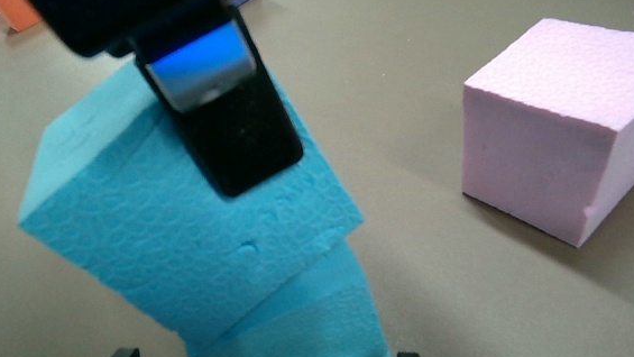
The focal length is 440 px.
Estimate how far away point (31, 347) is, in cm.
23.4
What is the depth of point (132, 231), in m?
0.100
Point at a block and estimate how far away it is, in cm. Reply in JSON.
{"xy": [561, 110], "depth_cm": 15.9}
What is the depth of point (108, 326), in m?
0.231
